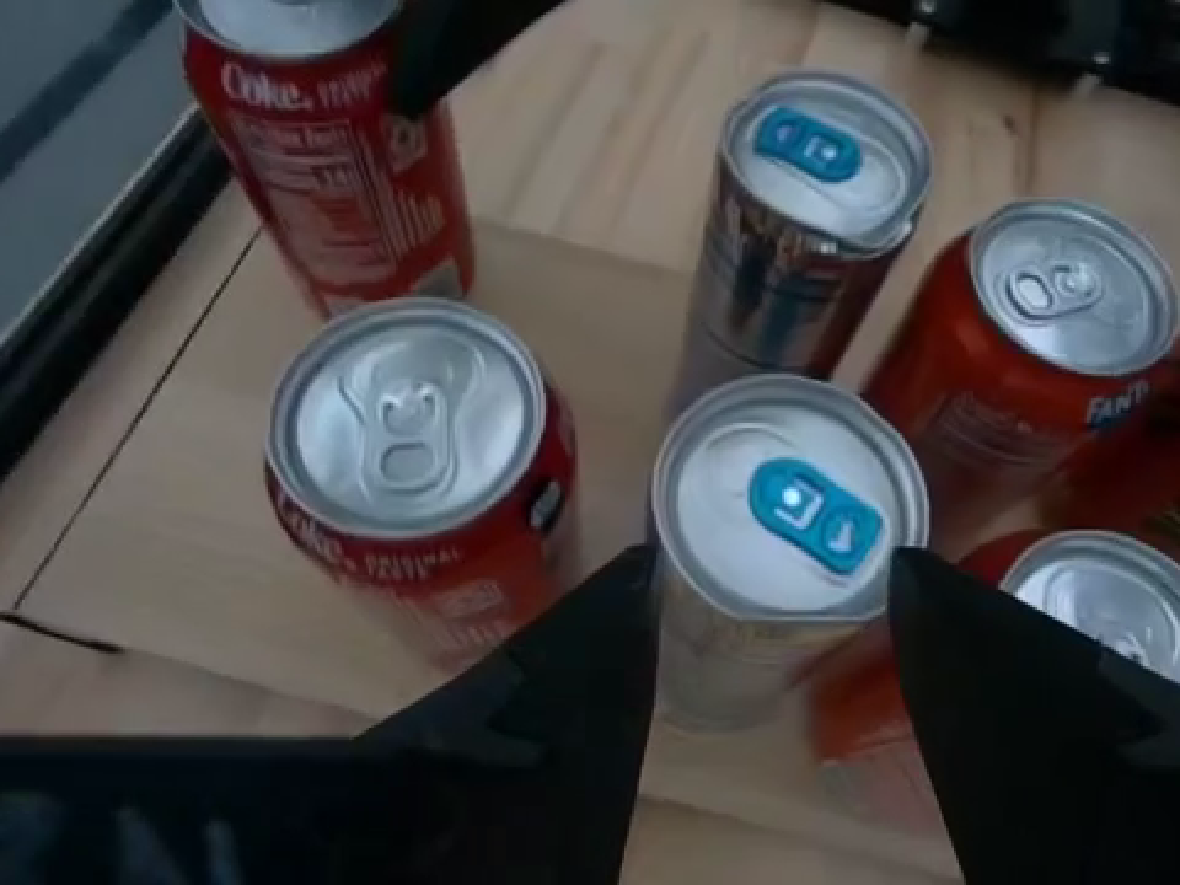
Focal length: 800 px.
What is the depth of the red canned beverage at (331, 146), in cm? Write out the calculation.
Real span ≈ 6.0 cm
Edge pixels: (233, 163), (451, 126)
Span in pixels = √((451 - 233)² + (163 - 126)²) = 221 px
Distance = focal length · real span / span in pixels = 800 · 6.0 / 221 = 21.7 cm
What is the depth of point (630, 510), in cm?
29.4
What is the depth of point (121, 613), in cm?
25.6
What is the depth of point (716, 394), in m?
0.158
